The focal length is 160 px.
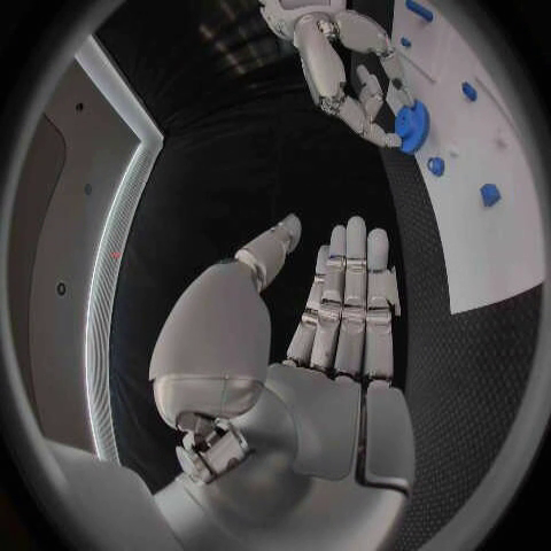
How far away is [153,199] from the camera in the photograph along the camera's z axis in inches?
38.90

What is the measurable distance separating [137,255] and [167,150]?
0.949 m

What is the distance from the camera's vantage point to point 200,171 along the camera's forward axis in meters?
0.901

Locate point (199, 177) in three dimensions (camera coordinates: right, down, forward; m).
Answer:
(-0.522, -0.521, 0.886)

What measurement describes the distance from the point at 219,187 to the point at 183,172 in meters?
0.471

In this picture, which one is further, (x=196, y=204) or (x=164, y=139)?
(x=164, y=139)

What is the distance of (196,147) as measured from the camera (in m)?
1.008

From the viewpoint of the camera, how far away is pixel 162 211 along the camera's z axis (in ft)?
2.966

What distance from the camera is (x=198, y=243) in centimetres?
74.4

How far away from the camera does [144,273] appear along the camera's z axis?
809mm

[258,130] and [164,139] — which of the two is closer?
[258,130]

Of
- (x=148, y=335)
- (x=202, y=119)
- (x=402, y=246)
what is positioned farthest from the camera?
(x=202, y=119)

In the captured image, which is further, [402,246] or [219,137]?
[219,137]

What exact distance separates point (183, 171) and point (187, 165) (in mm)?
50

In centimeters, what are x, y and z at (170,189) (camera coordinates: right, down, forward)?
(-80.5, -51.3, 94.5)

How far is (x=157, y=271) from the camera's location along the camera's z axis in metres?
0.782

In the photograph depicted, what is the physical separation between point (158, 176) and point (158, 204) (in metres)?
0.360

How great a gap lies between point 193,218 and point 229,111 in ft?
2.971

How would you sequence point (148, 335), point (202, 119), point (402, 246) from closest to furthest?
1. point (402, 246)
2. point (148, 335)
3. point (202, 119)

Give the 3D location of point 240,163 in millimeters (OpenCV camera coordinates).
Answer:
(-216, -519, 807)

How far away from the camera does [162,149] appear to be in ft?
3.985

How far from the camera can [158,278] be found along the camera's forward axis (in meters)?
0.769

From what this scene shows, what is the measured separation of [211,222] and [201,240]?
0.305 feet
